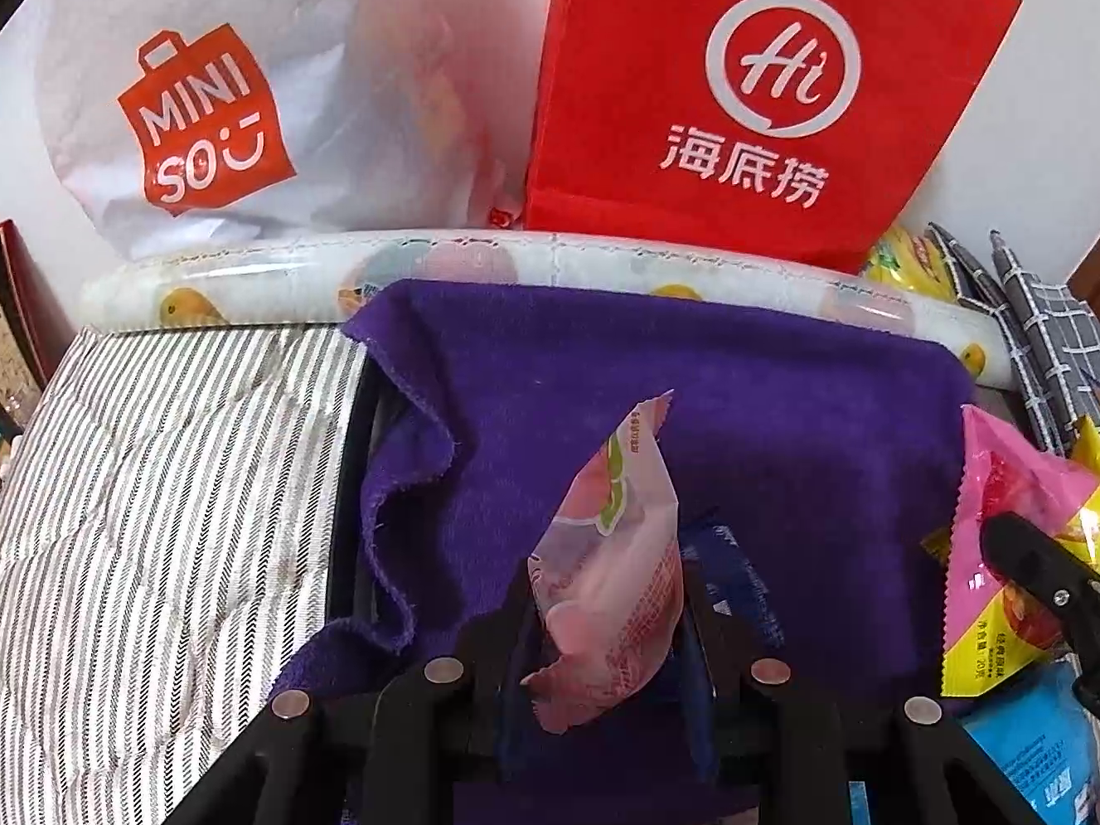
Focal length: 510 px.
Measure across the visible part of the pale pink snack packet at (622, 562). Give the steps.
Real size ~ 3.1 cm
Endpoints: (528, 559), (681, 565)
Apparent size = sqrt((681 - 528)**2 + (565 - 559)**2) = 153 px
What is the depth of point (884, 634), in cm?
18.8
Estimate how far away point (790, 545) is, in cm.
20.5
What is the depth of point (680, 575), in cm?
10.1
